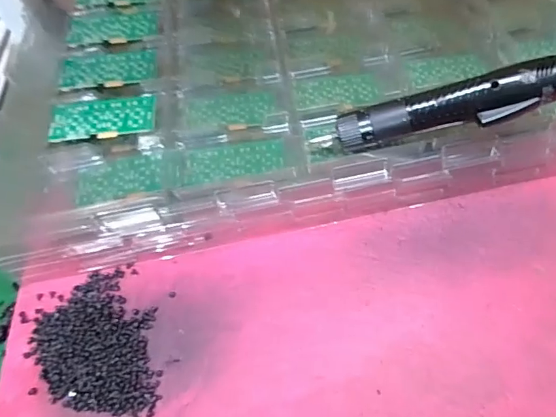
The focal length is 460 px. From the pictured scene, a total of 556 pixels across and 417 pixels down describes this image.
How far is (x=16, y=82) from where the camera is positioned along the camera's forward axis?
0.541m

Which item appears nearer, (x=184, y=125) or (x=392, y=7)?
(x=184, y=125)

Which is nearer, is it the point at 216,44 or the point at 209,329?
the point at 209,329

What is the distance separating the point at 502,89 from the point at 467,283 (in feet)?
0.549

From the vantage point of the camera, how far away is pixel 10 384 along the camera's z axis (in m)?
0.415

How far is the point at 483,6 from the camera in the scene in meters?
0.477

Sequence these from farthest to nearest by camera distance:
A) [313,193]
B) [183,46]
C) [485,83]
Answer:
1. [183,46]
2. [313,193]
3. [485,83]

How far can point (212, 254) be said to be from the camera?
1.456 ft

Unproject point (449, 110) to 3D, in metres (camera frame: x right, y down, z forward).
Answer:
(0.145, -0.083, 0.364)

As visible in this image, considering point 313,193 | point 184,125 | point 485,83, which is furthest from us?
point 184,125

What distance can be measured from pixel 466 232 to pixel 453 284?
0.054 m

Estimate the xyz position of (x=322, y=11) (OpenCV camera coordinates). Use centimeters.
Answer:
(5.5, -23.8, 53.7)

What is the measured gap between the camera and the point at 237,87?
0.500 m

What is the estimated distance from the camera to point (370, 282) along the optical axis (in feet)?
1.321

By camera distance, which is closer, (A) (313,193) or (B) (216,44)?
(A) (313,193)

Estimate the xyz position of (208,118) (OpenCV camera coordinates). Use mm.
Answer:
(-68, -92, 477)

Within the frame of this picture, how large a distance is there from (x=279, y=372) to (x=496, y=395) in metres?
0.171

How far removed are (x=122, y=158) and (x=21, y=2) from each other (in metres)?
0.282

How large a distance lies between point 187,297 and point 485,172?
30.3cm

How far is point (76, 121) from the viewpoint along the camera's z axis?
0.472m

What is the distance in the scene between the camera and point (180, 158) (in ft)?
1.475

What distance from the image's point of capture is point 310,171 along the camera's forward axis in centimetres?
41.0

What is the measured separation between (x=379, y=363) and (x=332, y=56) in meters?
0.331
